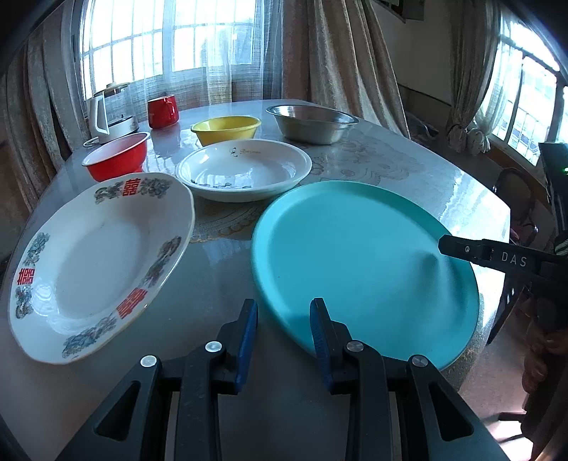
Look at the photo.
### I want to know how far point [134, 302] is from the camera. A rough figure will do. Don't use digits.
four inches

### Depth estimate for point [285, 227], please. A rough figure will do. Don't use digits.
seven inches

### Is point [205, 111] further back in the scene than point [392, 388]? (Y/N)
Y

